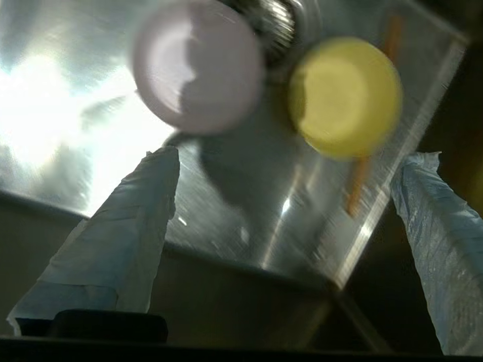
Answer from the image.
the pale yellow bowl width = 12.9cm.
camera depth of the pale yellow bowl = 37.1cm.
